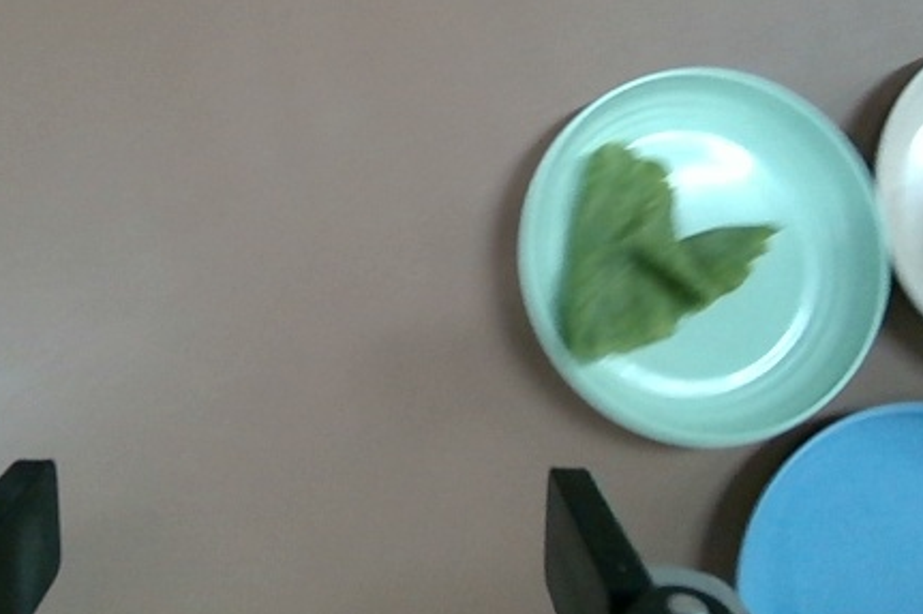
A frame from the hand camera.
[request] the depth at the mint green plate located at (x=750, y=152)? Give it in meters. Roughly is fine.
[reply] The mint green plate located at (x=750, y=152) is at a depth of 0.46 m.
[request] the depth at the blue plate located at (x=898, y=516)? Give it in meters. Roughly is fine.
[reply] The blue plate located at (x=898, y=516) is at a depth of 0.44 m.
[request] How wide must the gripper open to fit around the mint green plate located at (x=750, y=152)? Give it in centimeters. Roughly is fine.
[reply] For the mint green plate located at (x=750, y=152), the width is 20 cm.
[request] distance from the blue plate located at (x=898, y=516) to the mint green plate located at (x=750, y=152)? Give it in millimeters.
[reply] The actual distance between the blue plate located at (x=898, y=516) and the mint green plate located at (x=750, y=152) is close to 208 mm.
